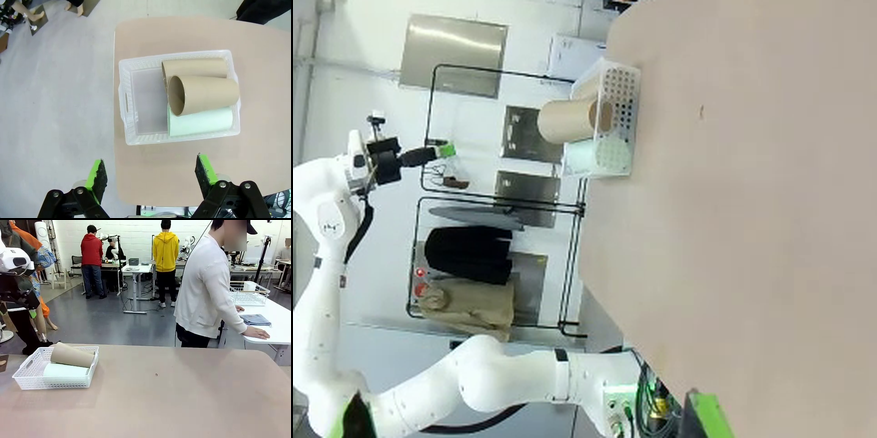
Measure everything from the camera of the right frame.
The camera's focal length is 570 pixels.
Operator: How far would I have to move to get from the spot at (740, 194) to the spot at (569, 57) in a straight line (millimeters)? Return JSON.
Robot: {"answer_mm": 3653}
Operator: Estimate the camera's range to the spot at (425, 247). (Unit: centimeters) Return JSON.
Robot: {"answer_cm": 404}
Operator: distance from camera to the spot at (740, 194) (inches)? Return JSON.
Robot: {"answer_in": 23}
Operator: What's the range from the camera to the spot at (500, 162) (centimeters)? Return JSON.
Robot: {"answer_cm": 413}
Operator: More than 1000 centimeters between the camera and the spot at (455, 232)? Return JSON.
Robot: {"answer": false}
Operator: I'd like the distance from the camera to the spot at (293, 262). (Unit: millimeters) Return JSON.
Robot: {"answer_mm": 3988}
